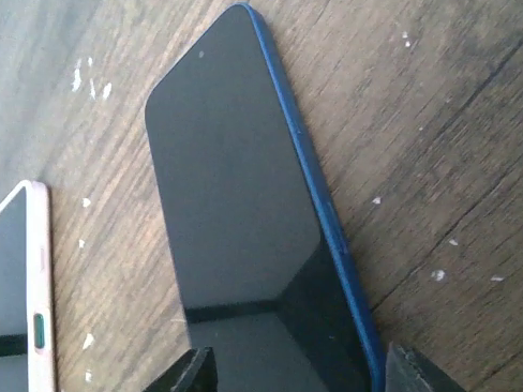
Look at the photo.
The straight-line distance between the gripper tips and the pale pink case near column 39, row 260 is 21.0 cm.
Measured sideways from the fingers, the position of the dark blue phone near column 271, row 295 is 0.9 cm left.
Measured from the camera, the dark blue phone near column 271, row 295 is 13.0 cm away.
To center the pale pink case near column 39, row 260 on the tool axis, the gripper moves 15.1 cm left and 5.2 cm down.
